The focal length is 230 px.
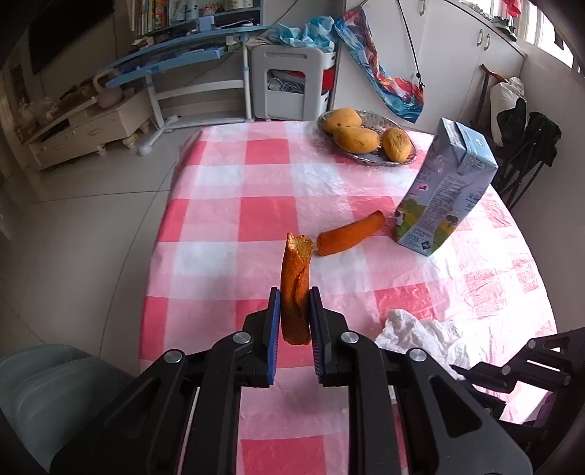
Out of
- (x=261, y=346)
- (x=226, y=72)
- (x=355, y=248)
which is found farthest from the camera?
(x=226, y=72)

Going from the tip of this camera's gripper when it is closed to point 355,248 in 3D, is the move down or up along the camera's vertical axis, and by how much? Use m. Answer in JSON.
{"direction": "up", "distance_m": 0.025}

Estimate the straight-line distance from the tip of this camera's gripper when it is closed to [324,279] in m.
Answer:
0.055

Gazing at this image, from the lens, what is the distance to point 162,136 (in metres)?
1.097

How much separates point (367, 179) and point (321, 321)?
0.209 meters

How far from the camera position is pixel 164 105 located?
3.737ft

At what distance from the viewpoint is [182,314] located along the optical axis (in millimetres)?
152

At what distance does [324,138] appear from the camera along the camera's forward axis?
295 millimetres

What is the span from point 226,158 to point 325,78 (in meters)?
0.905

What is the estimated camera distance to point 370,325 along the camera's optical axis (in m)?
0.156

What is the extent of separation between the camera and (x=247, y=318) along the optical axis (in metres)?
0.096

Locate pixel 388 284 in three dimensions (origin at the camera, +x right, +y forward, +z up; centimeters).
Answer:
(8.3, 17.7, -4.0)

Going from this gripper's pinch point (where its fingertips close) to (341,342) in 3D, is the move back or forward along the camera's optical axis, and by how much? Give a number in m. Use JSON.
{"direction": "back", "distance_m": 0.055}

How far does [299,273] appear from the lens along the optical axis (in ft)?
0.395

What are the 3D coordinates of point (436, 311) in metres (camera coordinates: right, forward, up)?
(0.129, 0.161, -0.065)

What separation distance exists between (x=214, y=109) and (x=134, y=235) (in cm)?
96.5

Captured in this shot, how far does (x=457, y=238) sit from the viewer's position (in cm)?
20.8

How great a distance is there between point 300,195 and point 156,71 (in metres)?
0.859

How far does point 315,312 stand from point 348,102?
1184 mm

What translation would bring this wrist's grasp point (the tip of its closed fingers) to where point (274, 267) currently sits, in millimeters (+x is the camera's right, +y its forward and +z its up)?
(-13, 52, 10)

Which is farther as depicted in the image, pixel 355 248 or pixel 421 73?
pixel 421 73

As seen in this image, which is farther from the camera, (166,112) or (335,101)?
(166,112)

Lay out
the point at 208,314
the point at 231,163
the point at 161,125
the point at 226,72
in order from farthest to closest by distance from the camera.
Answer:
the point at 161,125, the point at 226,72, the point at 231,163, the point at 208,314

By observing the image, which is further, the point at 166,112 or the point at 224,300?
the point at 166,112

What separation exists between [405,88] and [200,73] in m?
1.132

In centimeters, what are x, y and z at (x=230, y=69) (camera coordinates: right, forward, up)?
(-33.5, 96.2, 93.5)

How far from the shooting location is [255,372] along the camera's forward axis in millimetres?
66
